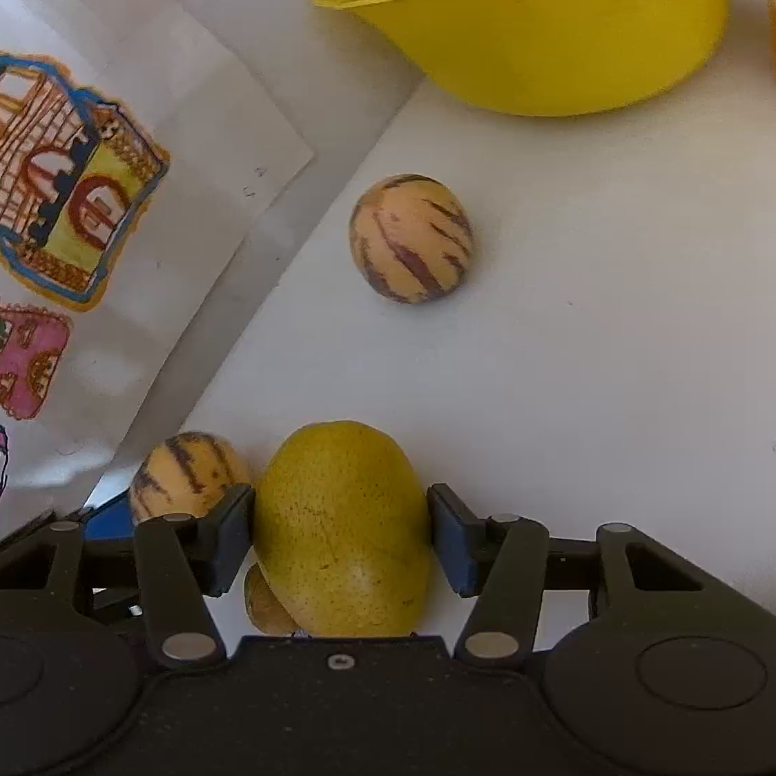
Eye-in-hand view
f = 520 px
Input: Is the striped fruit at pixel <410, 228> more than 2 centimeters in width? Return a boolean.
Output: true
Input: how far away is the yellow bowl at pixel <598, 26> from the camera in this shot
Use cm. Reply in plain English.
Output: Along the camera's viewing axis, the yellow bowl at pixel <598, 26> is 13.1 centimeters out.
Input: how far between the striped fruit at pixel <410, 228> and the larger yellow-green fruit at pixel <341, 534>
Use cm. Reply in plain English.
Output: Straight-line distance, the striped fruit at pixel <410, 228> to the larger yellow-green fruit at pixel <341, 534>: 10.9 centimeters.
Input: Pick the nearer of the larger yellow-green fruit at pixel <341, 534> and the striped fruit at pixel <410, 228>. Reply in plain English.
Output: In the depth comparison of the larger yellow-green fruit at pixel <341, 534> and the striped fruit at pixel <410, 228>, the closer one is the larger yellow-green fruit.
